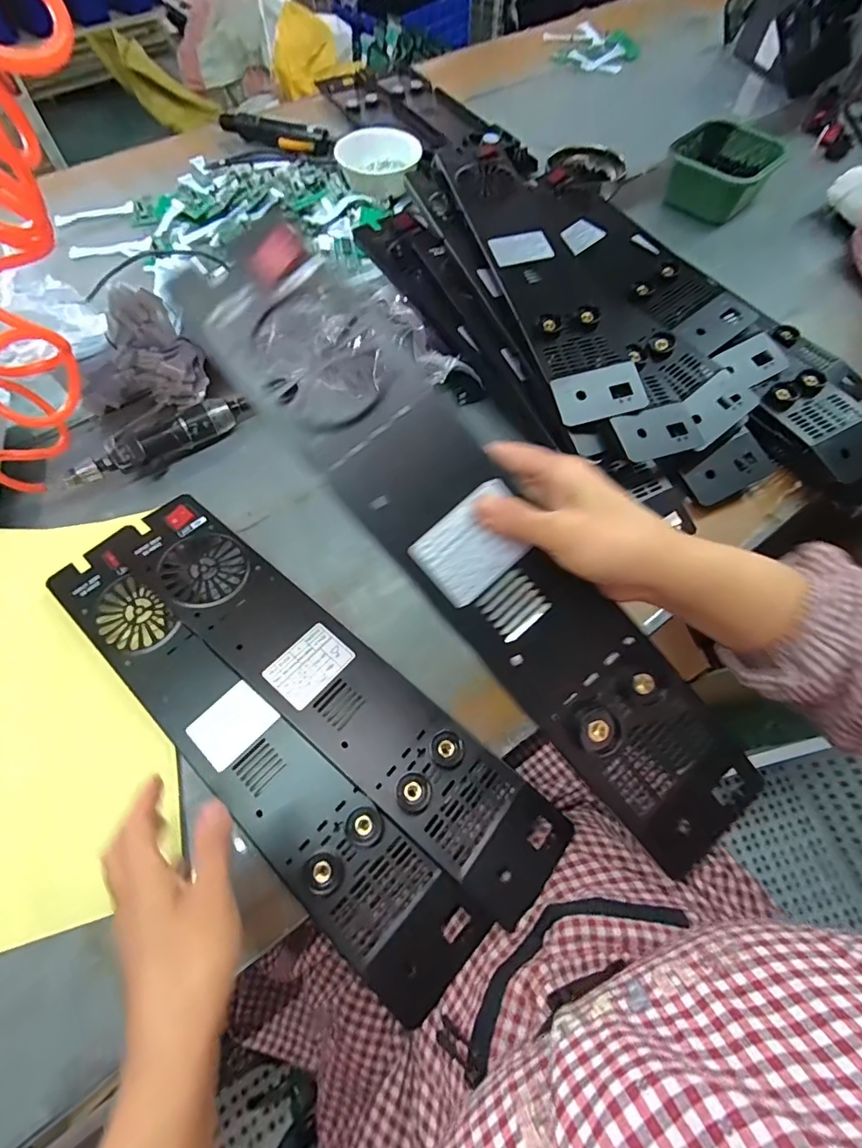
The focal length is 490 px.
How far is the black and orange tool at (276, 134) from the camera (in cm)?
90.6
